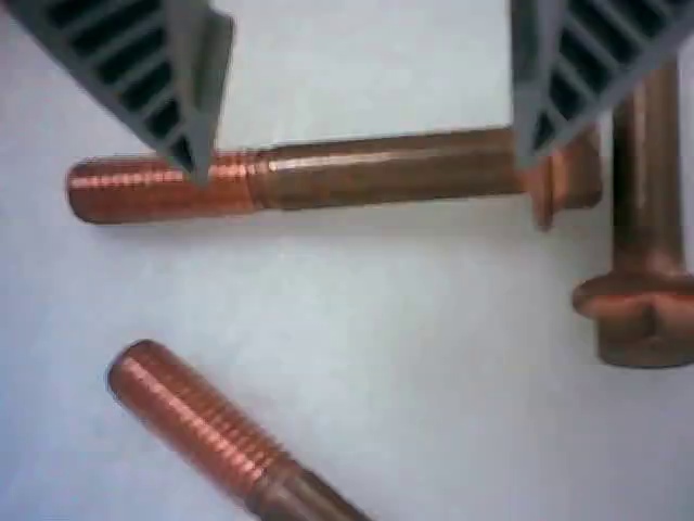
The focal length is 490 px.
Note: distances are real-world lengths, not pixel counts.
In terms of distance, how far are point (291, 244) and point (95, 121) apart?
7.7cm

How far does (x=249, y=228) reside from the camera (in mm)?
163

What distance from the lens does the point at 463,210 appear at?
0.157 meters

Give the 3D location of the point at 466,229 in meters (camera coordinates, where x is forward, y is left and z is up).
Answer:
(0.158, -0.039, 0.010)

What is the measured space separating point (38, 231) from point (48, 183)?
0.055 feet

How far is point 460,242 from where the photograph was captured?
159 mm

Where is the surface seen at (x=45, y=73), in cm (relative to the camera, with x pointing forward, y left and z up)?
(16.3, 10.0, 6.2)

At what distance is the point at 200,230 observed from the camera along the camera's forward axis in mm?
164

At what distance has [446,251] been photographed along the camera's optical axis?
160 millimetres

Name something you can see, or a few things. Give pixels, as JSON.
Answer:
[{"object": "copper bolt", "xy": [378, 169]}]

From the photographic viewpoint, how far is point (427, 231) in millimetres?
159

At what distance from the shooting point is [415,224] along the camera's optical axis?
6.26 inches

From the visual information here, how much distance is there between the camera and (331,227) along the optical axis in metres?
0.161
